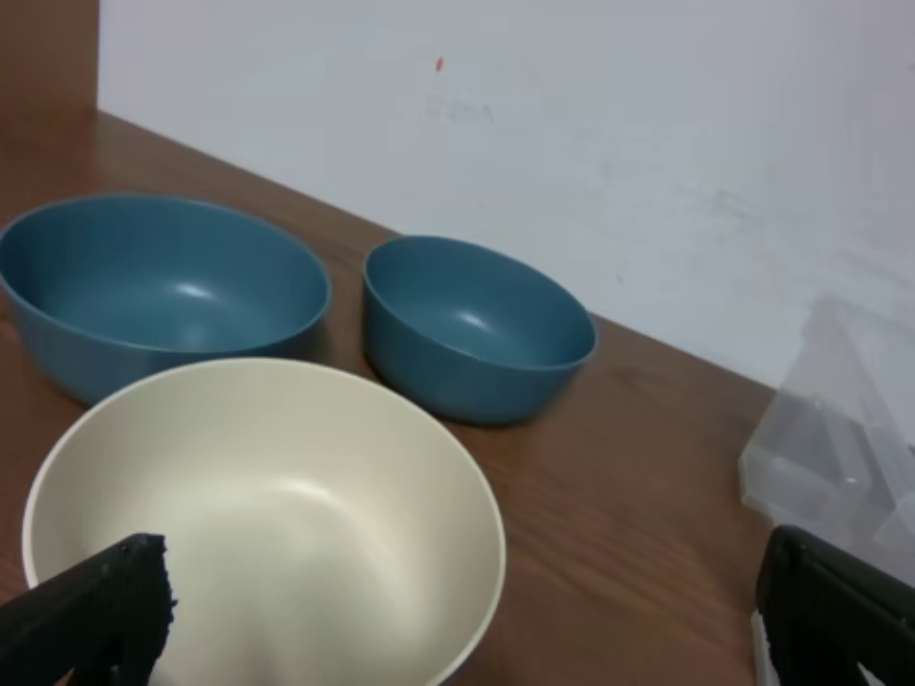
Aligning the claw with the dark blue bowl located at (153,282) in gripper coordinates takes 7.7 inches left and 2.7 inches down.
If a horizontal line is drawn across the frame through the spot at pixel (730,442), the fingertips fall below it.
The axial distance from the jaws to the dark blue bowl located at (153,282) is 12.1 inches.
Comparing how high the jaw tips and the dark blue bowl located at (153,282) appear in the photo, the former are lower.
